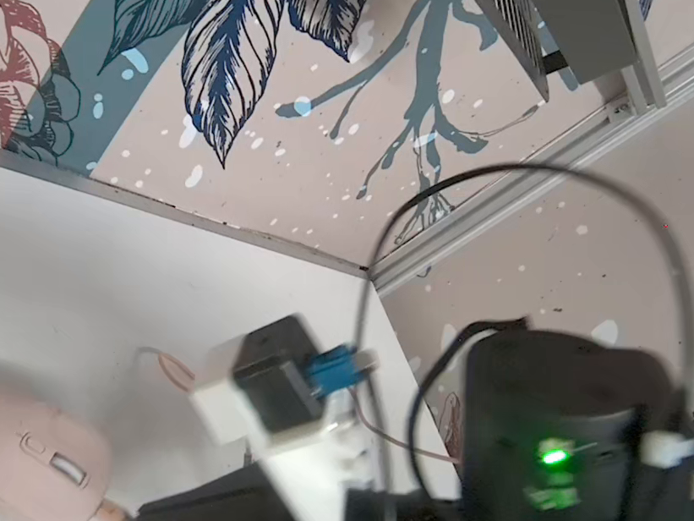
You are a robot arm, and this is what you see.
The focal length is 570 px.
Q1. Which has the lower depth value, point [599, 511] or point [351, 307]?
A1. Point [599, 511].

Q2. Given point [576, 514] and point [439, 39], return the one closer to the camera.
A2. Point [576, 514].

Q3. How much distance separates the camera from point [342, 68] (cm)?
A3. 59.3 centimetres.

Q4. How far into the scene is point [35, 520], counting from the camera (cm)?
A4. 24.3 centimetres.

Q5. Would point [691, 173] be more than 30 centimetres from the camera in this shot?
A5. Yes.

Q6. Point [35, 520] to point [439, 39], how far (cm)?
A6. 55.0 centimetres.

